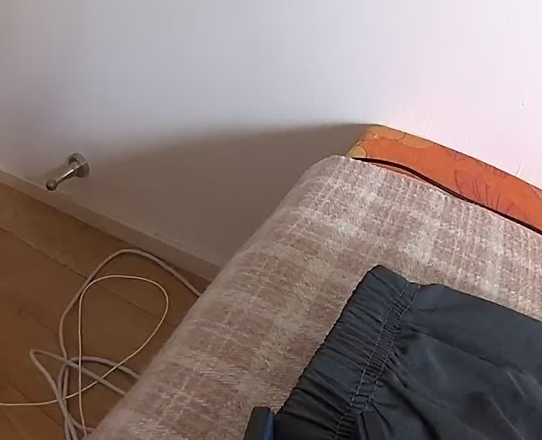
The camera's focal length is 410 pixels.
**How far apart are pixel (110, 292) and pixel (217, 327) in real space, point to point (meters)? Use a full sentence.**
The direct distance between pixel (110, 292) and pixel (217, 327) works out to 0.509 m.

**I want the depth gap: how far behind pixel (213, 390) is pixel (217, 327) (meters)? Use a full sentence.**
The depth of pixel (217, 327) minus the depth of pixel (213, 390) comes out to 0.024 m.

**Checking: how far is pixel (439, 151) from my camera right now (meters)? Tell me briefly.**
Pixel (439, 151) sits 0.340 m from the camera.

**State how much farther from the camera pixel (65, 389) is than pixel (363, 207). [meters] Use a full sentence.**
The front-to-back separation from pixel (363, 207) back to pixel (65, 389) is 0.239 m.

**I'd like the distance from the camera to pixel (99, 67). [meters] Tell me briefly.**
The range from the camera to pixel (99, 67) is 0.505 m.

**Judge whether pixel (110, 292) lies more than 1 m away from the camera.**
no

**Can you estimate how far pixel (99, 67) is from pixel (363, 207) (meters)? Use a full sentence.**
The vector from pixel (363, 207) to pixel (99, 67) has a length of 0.438 m.

